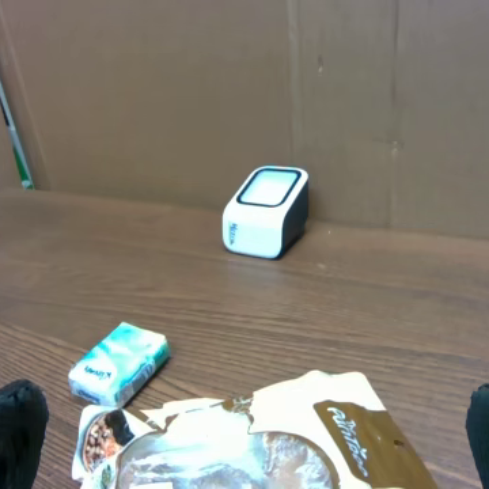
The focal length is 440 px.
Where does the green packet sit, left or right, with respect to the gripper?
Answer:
left
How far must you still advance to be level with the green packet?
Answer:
21.1 centimetres
